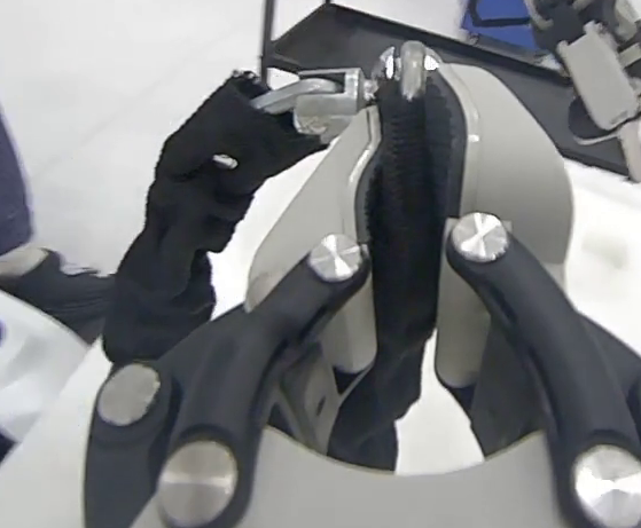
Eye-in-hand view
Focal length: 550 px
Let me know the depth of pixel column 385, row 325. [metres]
0.12 m.
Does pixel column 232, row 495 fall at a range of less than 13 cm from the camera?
Yes.
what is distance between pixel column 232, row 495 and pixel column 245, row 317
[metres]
0.03 m.
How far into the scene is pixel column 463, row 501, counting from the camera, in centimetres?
6 cm.
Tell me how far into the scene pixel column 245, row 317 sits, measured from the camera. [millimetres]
88 mm.
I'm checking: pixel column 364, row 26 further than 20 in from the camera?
Yes.
